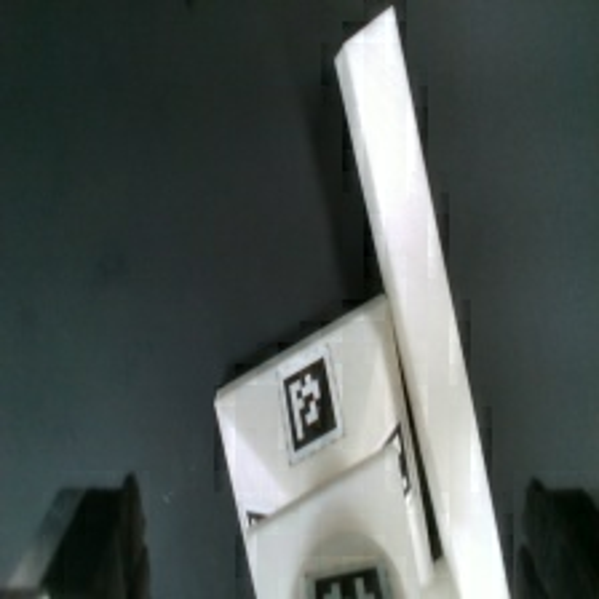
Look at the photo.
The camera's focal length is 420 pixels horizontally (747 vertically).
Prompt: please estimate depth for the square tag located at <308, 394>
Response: About 191 mm.

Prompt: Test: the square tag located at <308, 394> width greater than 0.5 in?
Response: Yes.

